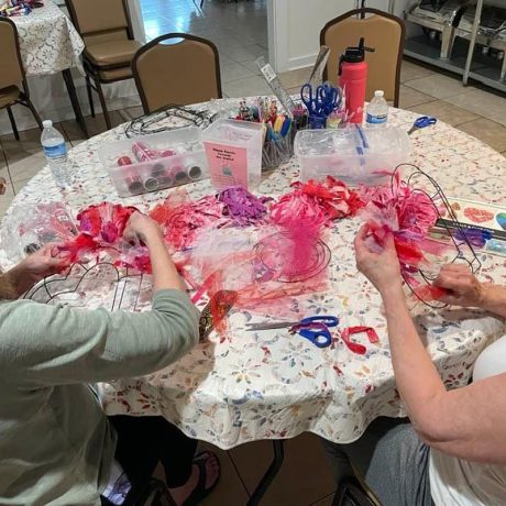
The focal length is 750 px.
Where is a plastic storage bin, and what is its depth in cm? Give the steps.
Location: (352, 154)
Opposite edges: (297, 155), (409, 152)
Size in pixels = √((409 − 297)² + (155 − 152)²) = 112 px
Real size ≈ 31.8 cm
Depth = focal length × real size / size in pixels = 750 × 31.8 / 112 = 212.9 cm
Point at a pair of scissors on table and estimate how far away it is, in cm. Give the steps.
Location: (305, 328)
Opposite edges: (246, 325), (337, 326)
Size in pixels = √((337 − 246)² + (326 − 325)²) = 91 px
Real size ≈ 20.5 cm
Depth = focal length × real size / size in pixels = 750 × 20.5 / 91 = 169.0 cm
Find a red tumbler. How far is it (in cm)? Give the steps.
Location: (354, 80)
Opposite edges: (354, 122), (361, 39)
Size in pixels = √((361 − 354)² + (122 − 39)²) = 83 px
Real size ≈ 25.7 cm
Depth = focal length × real size / size in pixels = 750 × 25.7 / 83 = 232.2 cm
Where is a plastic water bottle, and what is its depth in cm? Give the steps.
Location: (56, 154)
Opposite edges: (46, 120), (65, 187)
Size in pixels = √((65 − 46)² + (187 − 120)²) = 70 px
Real size ≈ 20.5 cm
Depth = focal length × real size / size in pixels = 750 × 20.5 / 70 = 219.6 cm
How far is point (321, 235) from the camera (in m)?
1.948
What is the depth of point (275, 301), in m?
1.761
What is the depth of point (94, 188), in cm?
220.5
